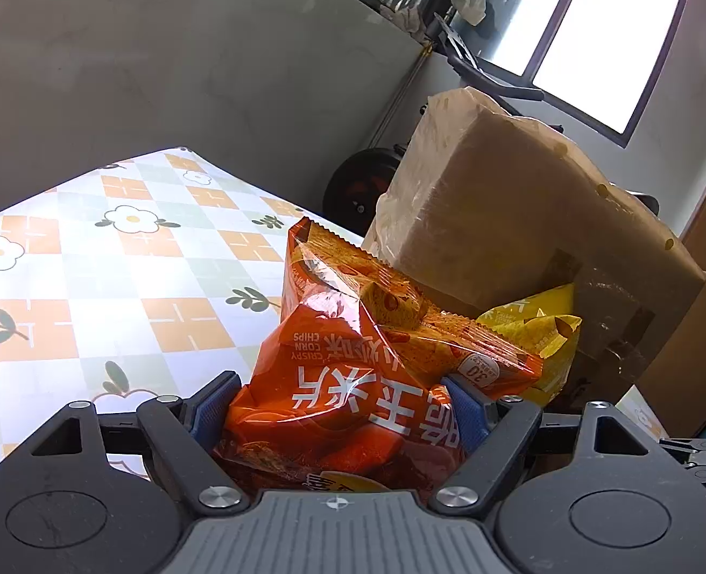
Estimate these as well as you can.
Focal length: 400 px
Prompt: Depth check: which is nearer the camera, the checked floral tablecloth at pixel (77, 268) or the spot at pixel (7, 175)? Use a full sentence.
Response: Of the checked floral tablecloth at pixel (77, 268) and the spot at pixel (7, 175), nearest the camera position is the checked floral tablecloth at pixel (77, 268).

Prompt: Pick the farther one: the yellow snack bag at pixel (544, 340) or the spot at pixel (319, 373). Use a full sentence.
Response: Comparing how far the yellow snack bag at pixel (544, 340) and the spot at pixel (319, 373) are from the camera, the farther is the yellow snack bag at pixel (544, 340).

Prompt: I'd like to know the distance between the checked floral tablecloth at pixel (77, 268) and the yellow snack bag at pixel (544, 340). Use a full sentence.
Response: The checked floral tablecloth at pixel (77, 268) and the yellow snack bag at pixel (544, 340) sit about 32.7 cm from each other.

Prompt: Along the viewing direction, how far away is the tape-wrapped cardboard box at pixel (518, 210)? Use a full sentence.
Response: From where the picture was taken, the tape-wrapped cardboard box at pixel (518, 210) is about 24.4 cm away.

Prompt: How far does the spot at pixel (570, 261) lie from the point of view of this shot? Use a full sentence.
Response: From the viewpoint of this photo, the spot at pixel (570, 261) is 25.6 cm away.

